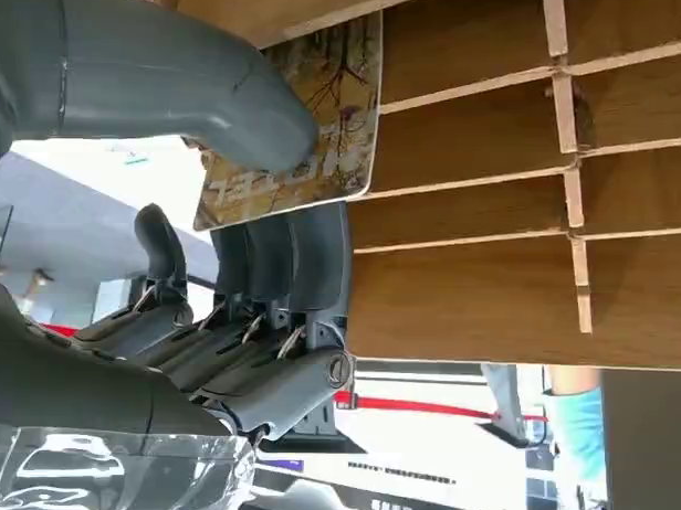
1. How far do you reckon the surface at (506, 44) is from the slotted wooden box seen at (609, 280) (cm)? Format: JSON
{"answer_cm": 10.6}
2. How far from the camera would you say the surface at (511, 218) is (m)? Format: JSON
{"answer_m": 0.151}
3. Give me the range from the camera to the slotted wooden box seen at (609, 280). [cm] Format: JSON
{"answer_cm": 18.1}
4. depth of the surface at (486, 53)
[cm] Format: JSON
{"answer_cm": 11.8}
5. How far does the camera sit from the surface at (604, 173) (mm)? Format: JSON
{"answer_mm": 144}
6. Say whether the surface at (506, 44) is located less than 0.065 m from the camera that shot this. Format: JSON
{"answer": false}
